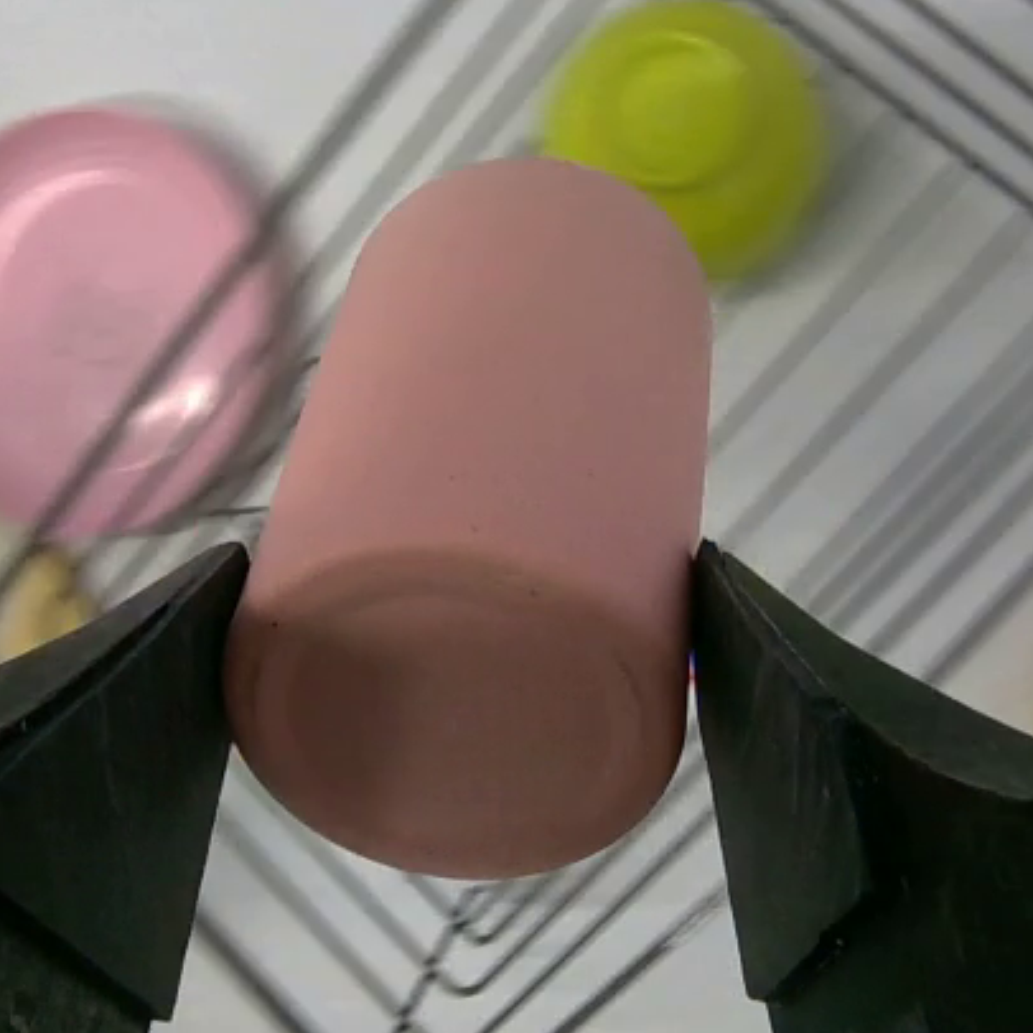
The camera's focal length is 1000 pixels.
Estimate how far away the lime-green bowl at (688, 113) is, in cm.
35.8
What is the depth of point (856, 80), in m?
0.401
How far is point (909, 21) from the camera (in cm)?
39.5
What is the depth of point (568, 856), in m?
0.128
